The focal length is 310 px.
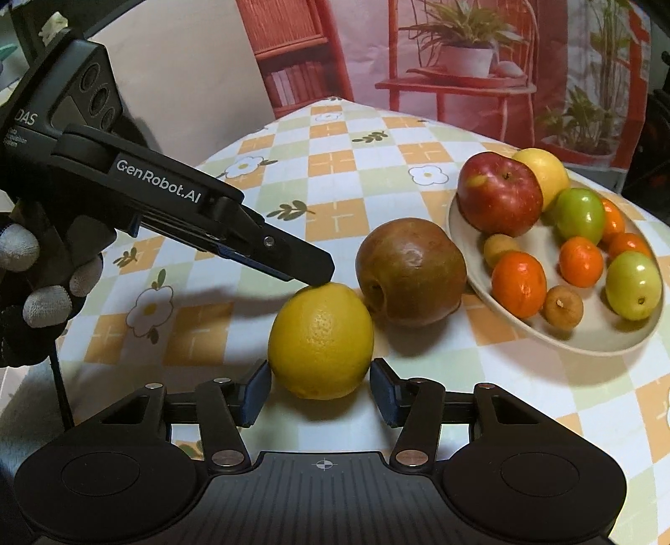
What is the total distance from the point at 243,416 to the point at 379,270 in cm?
10.1

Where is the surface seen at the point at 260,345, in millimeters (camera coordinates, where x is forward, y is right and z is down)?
(205, -40, 35)

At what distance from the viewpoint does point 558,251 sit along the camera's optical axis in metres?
0.190

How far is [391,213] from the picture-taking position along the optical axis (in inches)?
10.25

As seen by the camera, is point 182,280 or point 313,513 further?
point 182,280

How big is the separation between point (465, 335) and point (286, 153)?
32.1 cm

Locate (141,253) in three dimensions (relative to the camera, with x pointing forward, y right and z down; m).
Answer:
(0.313, -0.204, -0.045)

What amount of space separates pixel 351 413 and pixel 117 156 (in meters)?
0.165

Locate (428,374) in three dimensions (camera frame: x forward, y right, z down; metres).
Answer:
(0.168, 0.062, 0.046)

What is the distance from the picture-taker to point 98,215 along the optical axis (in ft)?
0.398

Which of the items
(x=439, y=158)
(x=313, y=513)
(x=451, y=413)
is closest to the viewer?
(x=313, y=513)

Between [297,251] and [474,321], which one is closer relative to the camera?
[297,251]

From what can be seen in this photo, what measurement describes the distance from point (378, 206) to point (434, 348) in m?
0.145

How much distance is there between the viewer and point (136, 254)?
0.316m

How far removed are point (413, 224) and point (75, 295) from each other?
18.9cm

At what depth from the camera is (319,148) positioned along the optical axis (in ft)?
1.215

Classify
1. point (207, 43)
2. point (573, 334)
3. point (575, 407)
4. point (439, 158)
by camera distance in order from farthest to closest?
point (207, 43)
point (439, 158)
point (573, 334)
point (575, 407)

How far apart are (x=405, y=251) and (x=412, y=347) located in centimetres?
6.2

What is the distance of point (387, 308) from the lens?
166 millimetres

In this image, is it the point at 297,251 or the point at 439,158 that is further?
the point at 439,158

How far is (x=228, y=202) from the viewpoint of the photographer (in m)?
0.107

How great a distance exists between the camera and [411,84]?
24.95 inches

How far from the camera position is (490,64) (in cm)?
54.1
